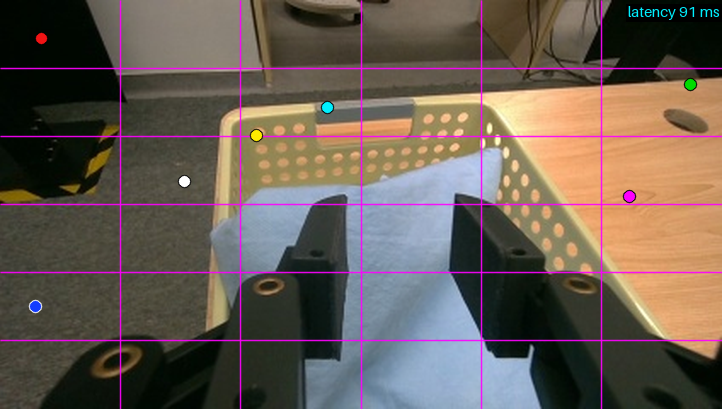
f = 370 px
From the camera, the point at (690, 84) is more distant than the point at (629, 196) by sixteen centimetres.
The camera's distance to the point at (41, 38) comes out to one hundred sixteen centimetres.
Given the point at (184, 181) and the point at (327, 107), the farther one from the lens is the point at (184, 181).
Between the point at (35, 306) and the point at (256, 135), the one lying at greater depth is the point at (35, 306).
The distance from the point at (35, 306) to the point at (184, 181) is forty-eight centimetres.
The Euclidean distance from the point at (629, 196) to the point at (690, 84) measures thirty centimetres.
